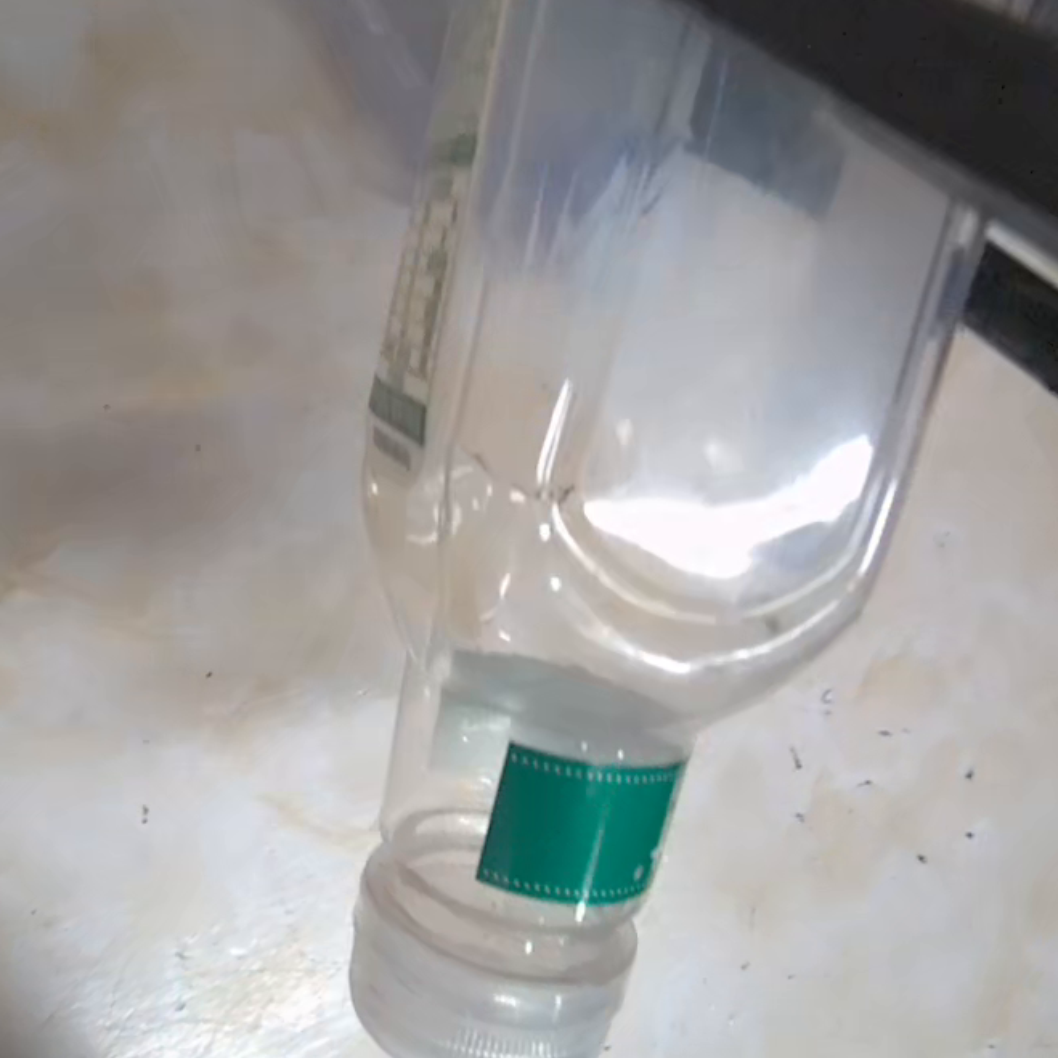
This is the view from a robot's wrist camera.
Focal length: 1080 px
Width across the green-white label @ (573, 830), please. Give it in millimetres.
roughly 21 mm
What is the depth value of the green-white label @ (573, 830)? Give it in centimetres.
Roughly 12.9 cm.
